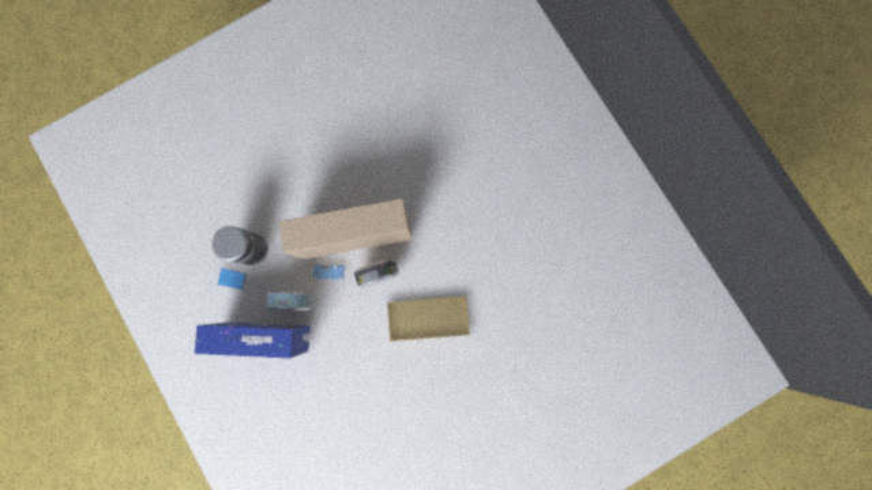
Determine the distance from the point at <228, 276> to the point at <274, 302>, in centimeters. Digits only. 15.2
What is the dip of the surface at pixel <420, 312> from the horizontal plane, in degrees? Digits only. 0
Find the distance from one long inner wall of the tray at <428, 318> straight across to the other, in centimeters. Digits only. 7.2
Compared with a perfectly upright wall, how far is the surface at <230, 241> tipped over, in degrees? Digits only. 90
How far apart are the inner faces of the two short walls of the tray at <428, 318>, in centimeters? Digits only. 15.4
